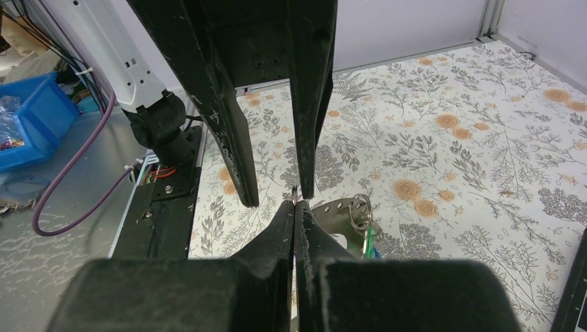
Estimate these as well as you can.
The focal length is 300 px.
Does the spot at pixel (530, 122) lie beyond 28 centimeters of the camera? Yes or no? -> yes
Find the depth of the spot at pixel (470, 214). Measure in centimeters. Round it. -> 40 centimeters
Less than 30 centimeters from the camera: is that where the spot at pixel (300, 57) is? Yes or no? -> yes
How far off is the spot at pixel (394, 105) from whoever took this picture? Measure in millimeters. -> 596 millimeters
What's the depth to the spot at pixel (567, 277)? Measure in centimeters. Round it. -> 33 centimeters
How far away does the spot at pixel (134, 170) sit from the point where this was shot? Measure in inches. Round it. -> 23 inches
